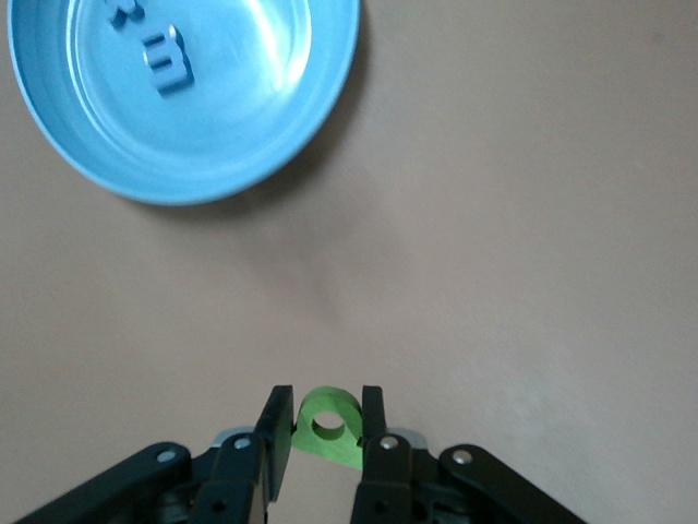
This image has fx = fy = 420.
From this vantage point, how far off is the green letter at (331, 435)?
[A] 5.3 cm
[B] 15.4 cm
[C] 9.0 cm
[D] 26.2 cm
Answer:
B
Need depth of the blue letter at (169, 61) from the camera.
[A] 16.1 cm
[B] 24.5 cm
Answer:
B
Estimate how far from the lens the blue plate at (262, 120) is.
[A] 24.1 cm
[B] 65.9 cm
[C] 39.9 cm
[D] 14.6 cm
Answer:
A
